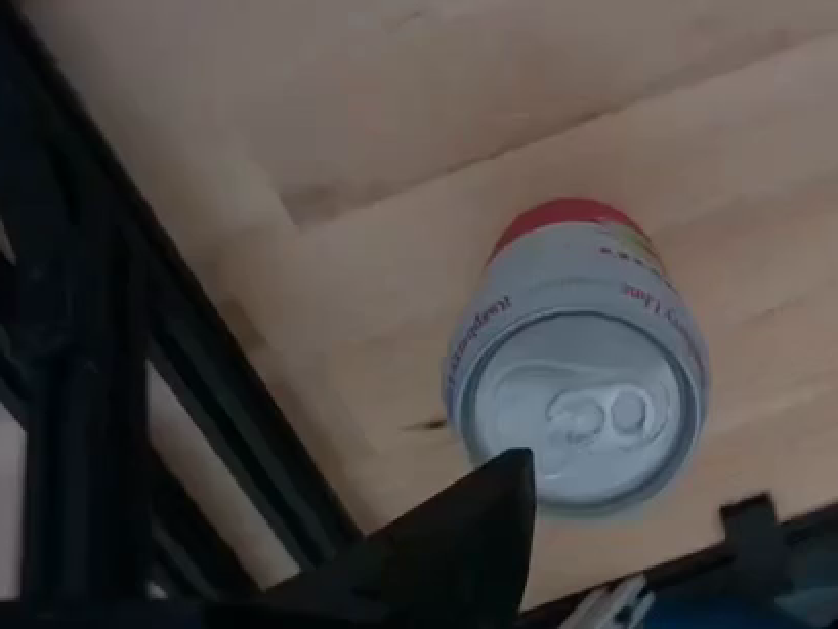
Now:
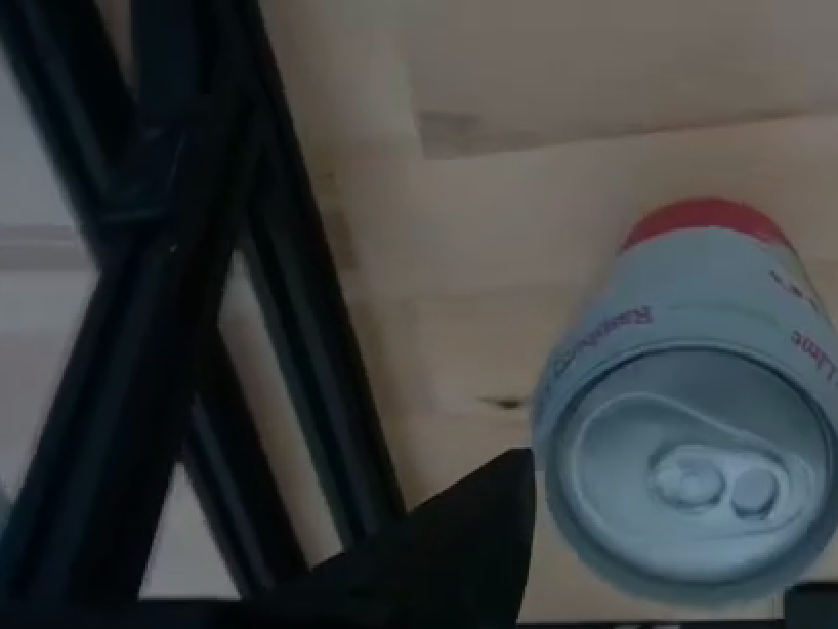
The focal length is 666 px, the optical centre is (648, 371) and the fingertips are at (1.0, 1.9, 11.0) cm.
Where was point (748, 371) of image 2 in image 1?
[597, 323]
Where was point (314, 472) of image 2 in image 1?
[272, 532]
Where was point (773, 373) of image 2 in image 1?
[614, 320]
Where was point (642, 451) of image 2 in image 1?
[536, 406]
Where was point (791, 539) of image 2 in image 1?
[670, 441]
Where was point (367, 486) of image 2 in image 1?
[324, 530]
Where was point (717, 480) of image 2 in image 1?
[598, 411]
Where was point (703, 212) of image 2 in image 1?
[547, 213]
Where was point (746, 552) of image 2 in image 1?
[636, 461]
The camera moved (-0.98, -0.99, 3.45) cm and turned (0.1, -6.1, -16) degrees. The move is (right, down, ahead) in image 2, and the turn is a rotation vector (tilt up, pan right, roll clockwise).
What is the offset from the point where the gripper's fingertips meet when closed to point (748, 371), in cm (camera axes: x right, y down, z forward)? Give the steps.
Match in image 1: (597, 323)
Lens distortion: small
Without the rotation = (597, 323) rotated by (-0.1, 6.1, 16) degrees = (682, 322)
Disparity in x = 682 - 748 = -66 px
Pixels from centre = 682 - 648 = 34 px
Depth = (focal length · move right - pixels from centre · move ahead) / disparity = (666 · (-0.98) - 34 · 3.45) / (-66) = (-652.68 - 117.3) / (-66) = -769.98 / (-66) = 11.7 cm
Right of the camera = (x - centre x) · depth / focal length = (748 - 648) · 11.7 / 666 = 1.8 cm
Down from the camera = (y - centre y) · depth / focal length = (371 - 371) · 11.7 / 666 = 0.0 cm
Offset = (right, down, depth) - fingertips = (1.8, 0.0, 11.7) - (1.0, 1.9, 11.0) = (0.8, -1.9, 0.7) cm
Would the fingertips close on that exact spot? maybe
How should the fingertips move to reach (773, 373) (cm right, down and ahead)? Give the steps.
Match in image 1: (614, 320)
Lens distortion: small
Without the rotation = (614, 320) rotated by (-0.1, 6.1, 16) degrees = (699, 324)
Disparity in x = 699 - 773 = -74 px
Pixels from centre = 699 - 648 = 51 px
Depth = (focal length · move right - pixels from centre · move ahead) / disparity = (666 · (-0.98) - 51 · 3.45) / (-74) = (-652.68 - 175.95) / (-74) = -828.63 / (-74) = 11.2 cm
Right of the camera = (x - centre x) · depth / focal length = (773 - 648) · 11.2 / 666 = 2.1 cm
Down from the camera = (y - centre y) · depth / focal length = (373 - 371) · 11.2 / 666 = 0.0 cm
Offset = (right, down, depth) - fingertips = (2.1, 0.0, 11.2) - (1.0, 1.9, 11.0) = (1.1, -1.9, 0.2) cm
Would the fingertips close on that exact spot? maybe
